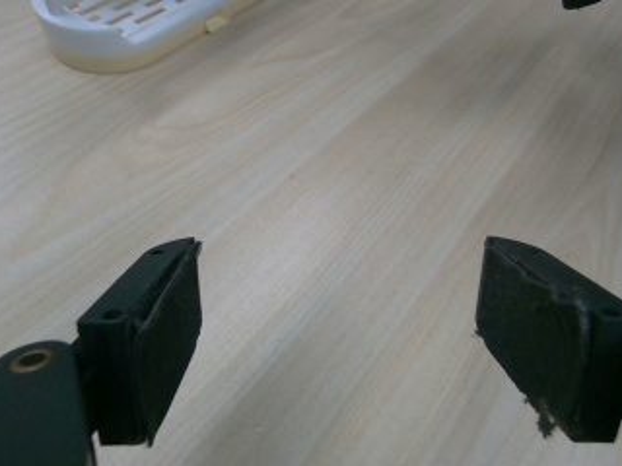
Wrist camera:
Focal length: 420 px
how far away is pixel (483, 375) from the camera in this shot
Answer: 15.9cm
Estimate the camera's range to pixel (451, 369).
Answer: 15.9cm
What's the distance from my viewpoint to pixel (103, 350)?
Answer: 6.4cm
